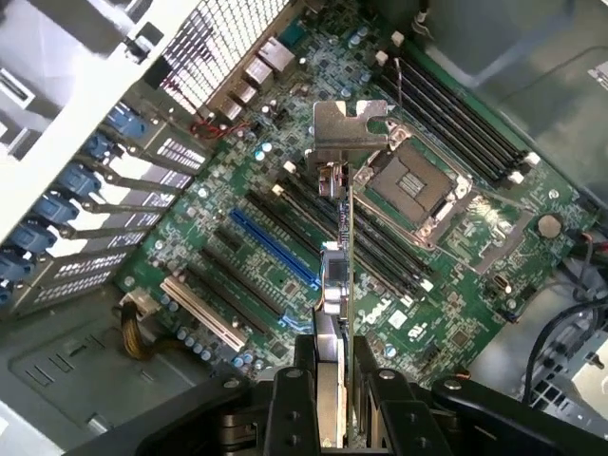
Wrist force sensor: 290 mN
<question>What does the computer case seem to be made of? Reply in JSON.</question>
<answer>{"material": "metal"}</answer>
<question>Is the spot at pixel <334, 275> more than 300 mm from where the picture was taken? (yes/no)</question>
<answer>no</answer>
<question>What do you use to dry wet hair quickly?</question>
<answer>A hair dryer</answer>
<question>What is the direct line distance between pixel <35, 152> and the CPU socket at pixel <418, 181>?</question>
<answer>264 mm</answer>
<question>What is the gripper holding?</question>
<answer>A circuit card with a metal bracket</answer>
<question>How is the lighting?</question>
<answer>Bright enough to see clearly</answer>
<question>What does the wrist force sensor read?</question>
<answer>The wrist force sensor reads 290 mN.</answer>
